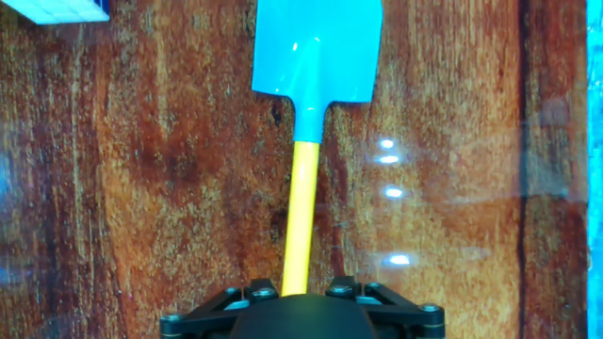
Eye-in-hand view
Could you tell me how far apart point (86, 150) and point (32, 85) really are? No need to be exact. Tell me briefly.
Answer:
It's about 6 centimetres.
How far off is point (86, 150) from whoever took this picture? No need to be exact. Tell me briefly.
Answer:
Somewhere near 34 centimetres.
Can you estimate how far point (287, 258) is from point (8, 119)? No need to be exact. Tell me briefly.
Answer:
My estimate is 24 centimetres.
